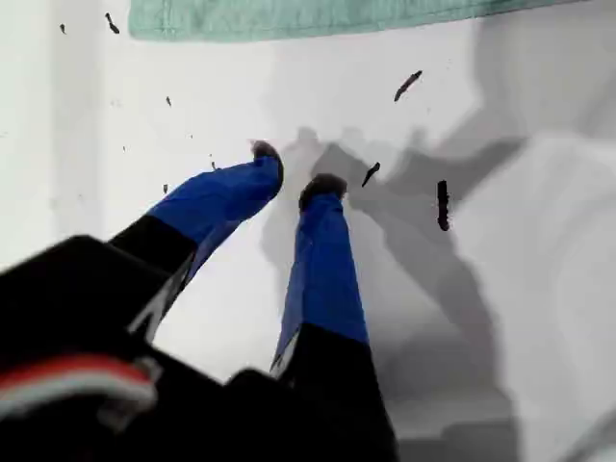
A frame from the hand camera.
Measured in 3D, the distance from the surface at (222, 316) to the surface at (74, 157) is 11.0 cm.
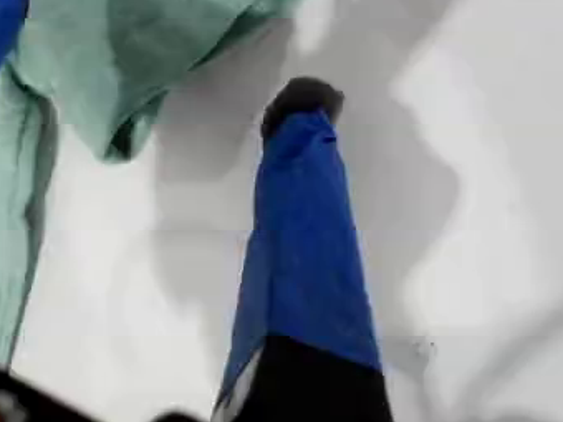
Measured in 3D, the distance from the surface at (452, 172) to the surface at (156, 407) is 13.3 cm.
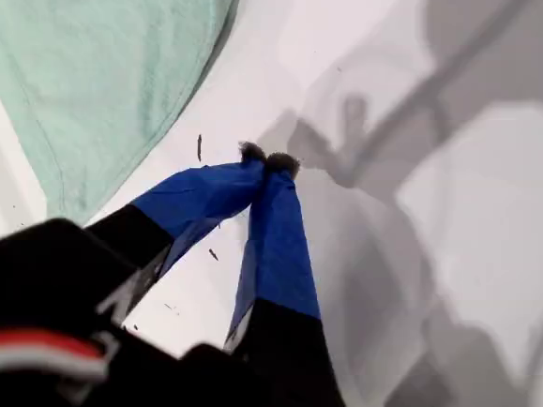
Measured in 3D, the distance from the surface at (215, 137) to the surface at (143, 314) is 11.8 cm.
